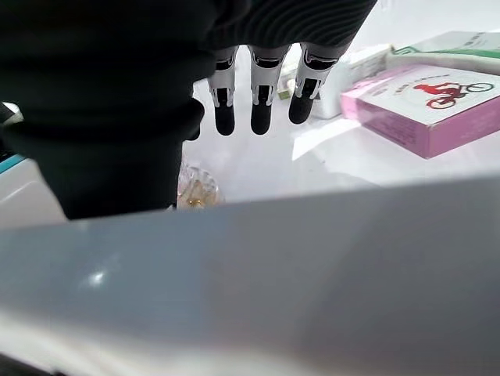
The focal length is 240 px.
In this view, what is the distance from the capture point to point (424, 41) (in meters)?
0.326
